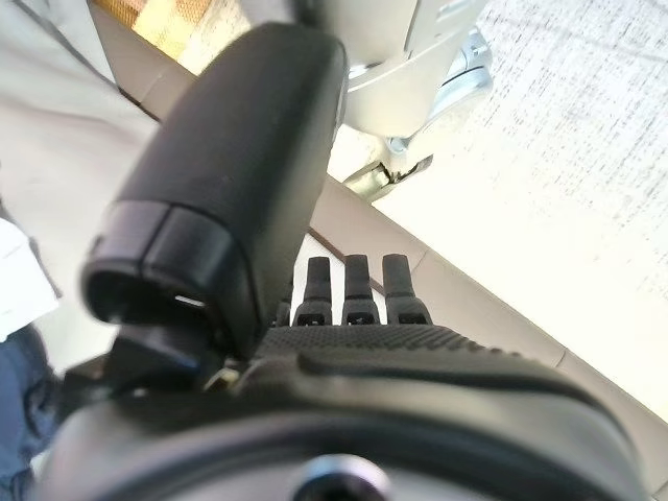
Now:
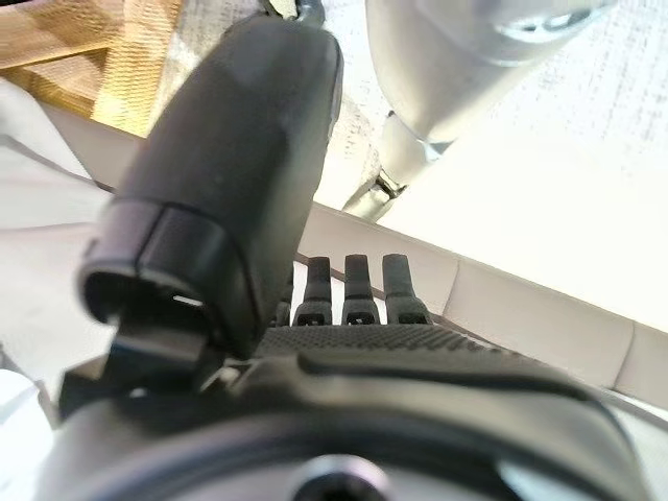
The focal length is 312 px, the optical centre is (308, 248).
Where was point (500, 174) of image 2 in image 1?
[517, 192]
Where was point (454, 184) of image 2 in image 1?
[469, 188]
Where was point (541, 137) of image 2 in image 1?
[570, 165]
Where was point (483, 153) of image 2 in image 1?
[508, 166]
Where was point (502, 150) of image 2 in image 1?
[527, 168]
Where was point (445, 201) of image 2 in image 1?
[455, 203]
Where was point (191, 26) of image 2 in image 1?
out of view
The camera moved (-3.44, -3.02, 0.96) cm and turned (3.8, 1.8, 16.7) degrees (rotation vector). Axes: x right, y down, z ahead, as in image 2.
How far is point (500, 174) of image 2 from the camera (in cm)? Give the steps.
Same point in image 1: (517, 192)
Lens distortion: small
Without the rotation = (517, 192) rotated by (-3.8, -1.8, -16.7) degrees = (479, 160)
Disparity in x = 479 − 500 = -21 px
Pixels from centre = 479 − 308 = 171 px
Depth = (focal length × move right − pixels from centre × move ahead) ÷ disparity = (312 × (-3.44) − 171 × 0.96) ÷ (-21) = (-1073.28 − 164.16) ÷ (-21) = -1237.44 ÷ (-21) = 58.9 cm
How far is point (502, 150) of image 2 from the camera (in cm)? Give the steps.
Same point in image 1: (527, 168)
Lens distortion: small
Without the rotation = (527, 168) rotated by (-3.8, -1.8, -16.7) degrees = (481, 135)
Disparity in x = 481 − 502 = -21 px
Pixels from centre = 481 − 308 = 173 px
Depth = (focal length × move right − pixels from centre × move ahead) ÷ disparity = (312 × (-3.44) − 173 × 0.96) ÷ (-21) = (-1073.28 − 166.08) ÷ (-21) = -1239.36 ÷ (-21) = 59.0 cm
